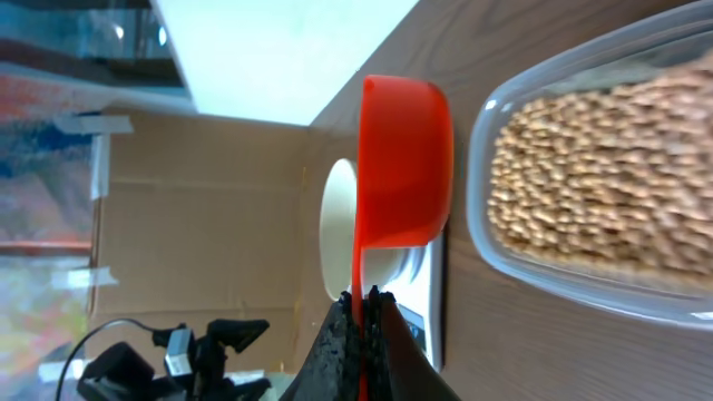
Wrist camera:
<question>Which sits further from the lens, the point at (679,286) or the point at (134,164)?</question>
<answer>point at (134,164)</answer>
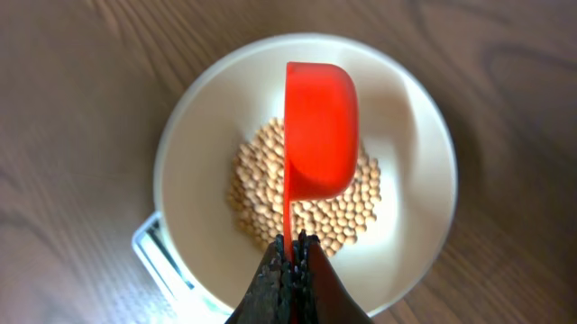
<question>Which sits further from the lens, the point at (32,305) or the point at (89,31)?</question>
<answer>point at (89,31)</answer>
